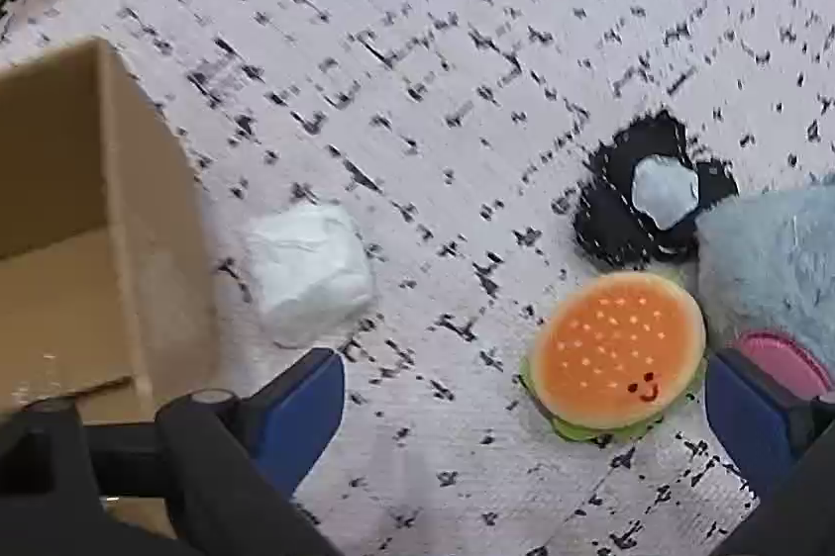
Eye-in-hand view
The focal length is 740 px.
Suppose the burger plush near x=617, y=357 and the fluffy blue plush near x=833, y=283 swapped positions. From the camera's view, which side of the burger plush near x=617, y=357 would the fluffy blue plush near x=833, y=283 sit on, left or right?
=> left
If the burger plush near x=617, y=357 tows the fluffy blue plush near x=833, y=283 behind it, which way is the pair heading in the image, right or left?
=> left
